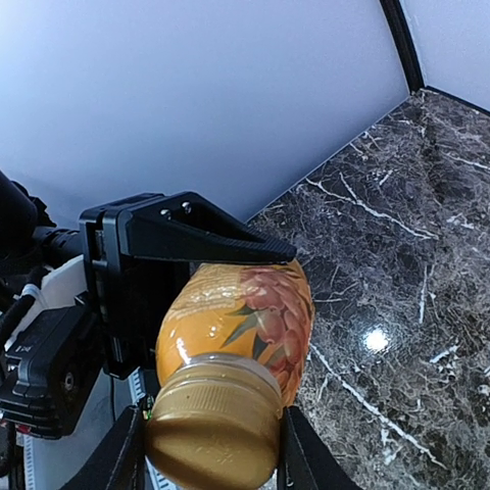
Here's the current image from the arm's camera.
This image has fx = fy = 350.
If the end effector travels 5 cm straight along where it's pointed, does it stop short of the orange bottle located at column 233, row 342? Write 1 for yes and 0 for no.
0
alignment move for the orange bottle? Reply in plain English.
Go 0.7 cm to the right and 1.2 cm up.
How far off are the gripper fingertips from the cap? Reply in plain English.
1.3 cm.
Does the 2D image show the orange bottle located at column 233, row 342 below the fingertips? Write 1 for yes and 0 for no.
0.
